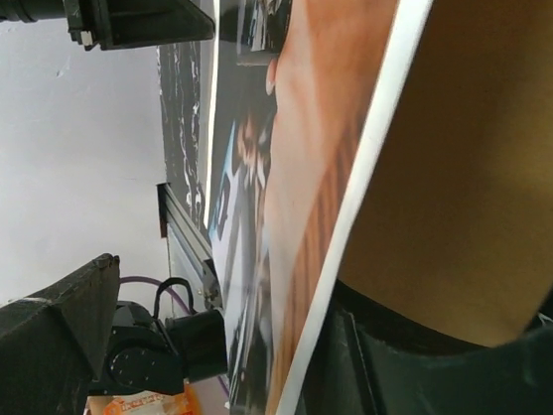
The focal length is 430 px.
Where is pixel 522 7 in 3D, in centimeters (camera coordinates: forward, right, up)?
(13.0, 6.8, 5.6)

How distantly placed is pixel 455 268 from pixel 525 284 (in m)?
0.025

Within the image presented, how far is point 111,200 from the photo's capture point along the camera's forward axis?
0.617 metres

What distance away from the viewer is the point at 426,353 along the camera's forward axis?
6.3 cm

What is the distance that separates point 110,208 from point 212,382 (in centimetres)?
29.0

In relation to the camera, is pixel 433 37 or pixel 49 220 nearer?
pixel 433 37

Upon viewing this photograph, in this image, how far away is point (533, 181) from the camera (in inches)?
5.38

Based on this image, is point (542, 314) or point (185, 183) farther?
point (185, 183)

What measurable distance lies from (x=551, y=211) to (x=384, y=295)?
0.283ft

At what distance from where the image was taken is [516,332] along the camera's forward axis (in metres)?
0.151

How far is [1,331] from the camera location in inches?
2.86

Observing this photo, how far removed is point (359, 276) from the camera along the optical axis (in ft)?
0.719

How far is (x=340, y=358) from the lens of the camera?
0.087m

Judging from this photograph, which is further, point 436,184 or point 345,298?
point 436,184

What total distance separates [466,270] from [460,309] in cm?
1.6

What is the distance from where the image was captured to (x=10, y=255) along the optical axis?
58.0 cm

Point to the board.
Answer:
(496, 149)

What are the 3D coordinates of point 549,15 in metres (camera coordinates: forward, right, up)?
(0.124, 0.072, 0.051)
